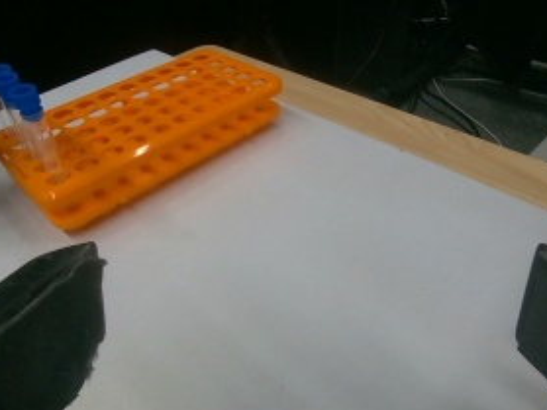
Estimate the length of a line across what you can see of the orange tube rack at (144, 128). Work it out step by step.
Real size ≈ 24.2 cm
Opposite edges: (20, 187), (280, 79)
Size in the image = √((280 - 20)² + (187 - 79)²) = 282 px
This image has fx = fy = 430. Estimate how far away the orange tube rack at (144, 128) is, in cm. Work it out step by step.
Depth = focal length · real size / size in the image = 430 · 24.2 / 282 = 36.9 cm
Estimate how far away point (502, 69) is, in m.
1.558
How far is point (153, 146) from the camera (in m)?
0.340
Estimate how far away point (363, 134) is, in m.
0.456
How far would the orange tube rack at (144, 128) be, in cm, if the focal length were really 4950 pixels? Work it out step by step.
Depth = focal length · real size / size in the image = 4950 · 24.2 / 282 = 424.8 cm
